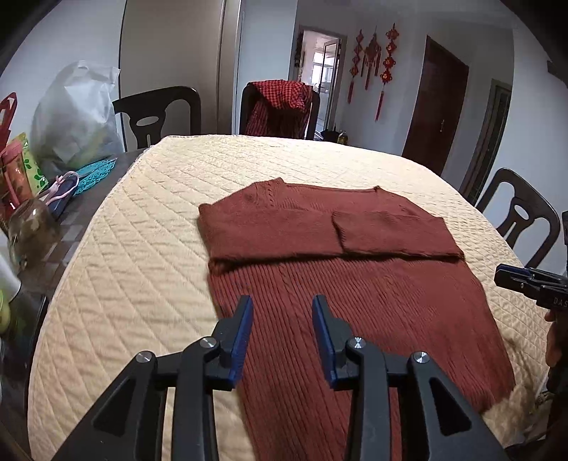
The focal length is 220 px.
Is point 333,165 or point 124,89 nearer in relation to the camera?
point 333,165

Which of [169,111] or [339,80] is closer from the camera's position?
[169,111]

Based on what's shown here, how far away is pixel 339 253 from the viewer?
228 mm

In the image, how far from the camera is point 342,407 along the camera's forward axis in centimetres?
11.3

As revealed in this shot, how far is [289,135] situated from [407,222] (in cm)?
85.6

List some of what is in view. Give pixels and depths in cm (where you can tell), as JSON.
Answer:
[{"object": "red checked garment", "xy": [280, 106], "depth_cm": 85.3}, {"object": "glass jar", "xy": [32, 231]}, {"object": "rust-red knitted sweater", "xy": [355, 301], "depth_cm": 18.1}, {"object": "plastic bag", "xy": [75, 117]}, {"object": "cream quilted cover", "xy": [142, 266], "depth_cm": 19.7}]

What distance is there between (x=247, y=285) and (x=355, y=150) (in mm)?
569

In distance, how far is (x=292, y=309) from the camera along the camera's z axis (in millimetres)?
170

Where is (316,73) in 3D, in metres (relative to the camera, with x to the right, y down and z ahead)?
(0.619, -2.853, 2.813)

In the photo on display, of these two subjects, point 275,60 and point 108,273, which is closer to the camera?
point 108,273

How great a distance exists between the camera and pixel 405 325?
6.32 inches

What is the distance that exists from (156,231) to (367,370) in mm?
264

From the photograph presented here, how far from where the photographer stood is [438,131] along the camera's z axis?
6.266ft

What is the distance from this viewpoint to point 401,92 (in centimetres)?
164.2

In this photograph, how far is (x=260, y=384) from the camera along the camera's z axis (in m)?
0.12

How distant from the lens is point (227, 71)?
750 millimetres

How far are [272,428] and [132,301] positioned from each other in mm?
160

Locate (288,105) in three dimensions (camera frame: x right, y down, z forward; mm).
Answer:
(37, -618, 837)
